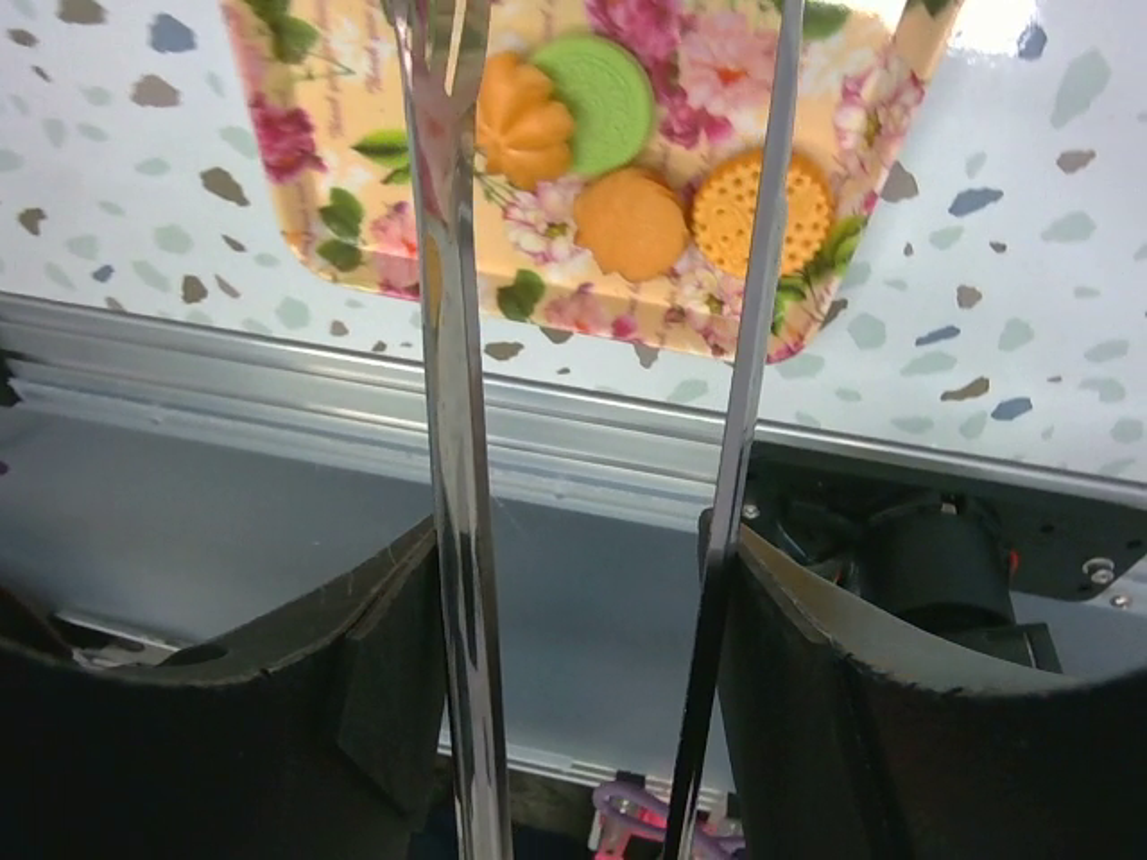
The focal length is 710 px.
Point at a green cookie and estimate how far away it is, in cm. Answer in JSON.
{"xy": [599, 79], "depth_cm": 21.7}
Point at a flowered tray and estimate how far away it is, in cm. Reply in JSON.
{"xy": [316, 58], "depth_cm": 23.8}
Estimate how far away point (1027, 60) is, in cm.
20.4
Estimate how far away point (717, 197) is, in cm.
23.6
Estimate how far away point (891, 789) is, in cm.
6.1
